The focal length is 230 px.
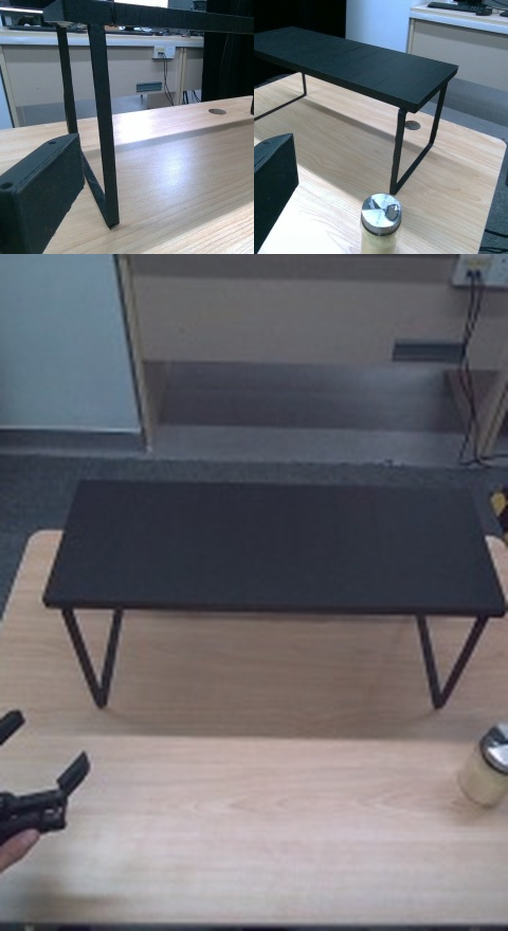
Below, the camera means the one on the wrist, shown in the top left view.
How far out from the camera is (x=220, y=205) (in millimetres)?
252

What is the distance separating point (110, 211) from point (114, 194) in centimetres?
2.4

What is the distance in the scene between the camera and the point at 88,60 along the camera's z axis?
1.77 metres

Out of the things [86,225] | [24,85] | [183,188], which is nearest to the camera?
[86,225]

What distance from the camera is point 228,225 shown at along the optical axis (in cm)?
22.3

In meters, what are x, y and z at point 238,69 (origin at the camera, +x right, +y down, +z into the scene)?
(0.695, -0.362, 1.341)

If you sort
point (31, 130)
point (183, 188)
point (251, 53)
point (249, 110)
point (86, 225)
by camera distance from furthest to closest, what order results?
point (251, 53) > point (249, 110) > point (31, 130) > point (183, 188) > point (86, 225)

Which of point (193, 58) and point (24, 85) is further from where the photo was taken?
point (193, 58)

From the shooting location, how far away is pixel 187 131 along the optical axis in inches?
17.96

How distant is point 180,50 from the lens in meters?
2.04

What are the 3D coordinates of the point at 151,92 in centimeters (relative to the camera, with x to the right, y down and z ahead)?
(23.2, -31.5, 210.1)

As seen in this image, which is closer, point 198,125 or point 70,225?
point 70,225

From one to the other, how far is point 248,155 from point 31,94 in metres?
1.68

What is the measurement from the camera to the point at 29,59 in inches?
65.91

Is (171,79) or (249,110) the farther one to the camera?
(171,79)

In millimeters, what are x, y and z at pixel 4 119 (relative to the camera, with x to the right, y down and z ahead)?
(-810, -54, 1704)

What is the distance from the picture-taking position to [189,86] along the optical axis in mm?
2239

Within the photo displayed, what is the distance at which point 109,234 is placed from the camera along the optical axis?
0.23 metres

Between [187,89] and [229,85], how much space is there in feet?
2.72

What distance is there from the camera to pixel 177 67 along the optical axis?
2103 mm

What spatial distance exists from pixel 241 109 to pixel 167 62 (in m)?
1.55

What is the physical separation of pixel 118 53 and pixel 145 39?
0.852 feet

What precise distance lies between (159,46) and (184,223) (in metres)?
1.90
